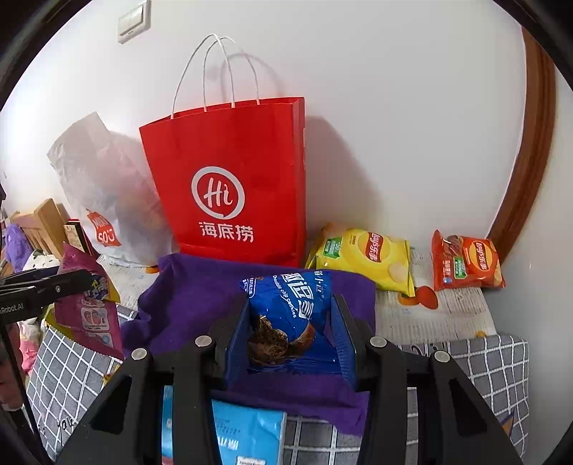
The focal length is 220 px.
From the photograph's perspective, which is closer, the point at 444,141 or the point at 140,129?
the point at 140,129

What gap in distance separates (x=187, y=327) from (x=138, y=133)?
0.387 m

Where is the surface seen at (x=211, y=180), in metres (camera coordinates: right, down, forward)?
(-0.105, -0.085, 0.275)

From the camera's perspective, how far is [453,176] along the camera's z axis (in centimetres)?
31.8

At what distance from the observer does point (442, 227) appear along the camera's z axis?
386mm

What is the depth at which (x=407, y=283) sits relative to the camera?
32.3 centimetres

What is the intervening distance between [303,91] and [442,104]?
0.233 meters

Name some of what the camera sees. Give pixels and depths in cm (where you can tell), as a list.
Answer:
- blue cookie bag (290, 308): 10.1 cm
- orange chip bag (465, 261): 32.4 cm
- checked cloth (483, 361)
- yellow chip bag (365, 258): 34.7 cm
- light blue pack (247, 433)

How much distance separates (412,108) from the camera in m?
0.264

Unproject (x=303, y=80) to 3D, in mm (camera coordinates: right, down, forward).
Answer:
(20, -246, 268)

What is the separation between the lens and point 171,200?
1.016ft

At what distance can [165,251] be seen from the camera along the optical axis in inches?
15.19

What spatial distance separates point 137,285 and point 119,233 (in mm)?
110

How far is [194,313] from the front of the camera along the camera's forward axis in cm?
31.1

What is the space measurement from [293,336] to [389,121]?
0.343 metres

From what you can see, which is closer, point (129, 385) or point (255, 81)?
point (129, 385)

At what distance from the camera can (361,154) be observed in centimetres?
33.3

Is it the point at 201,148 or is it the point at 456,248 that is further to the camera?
the point at 456,248
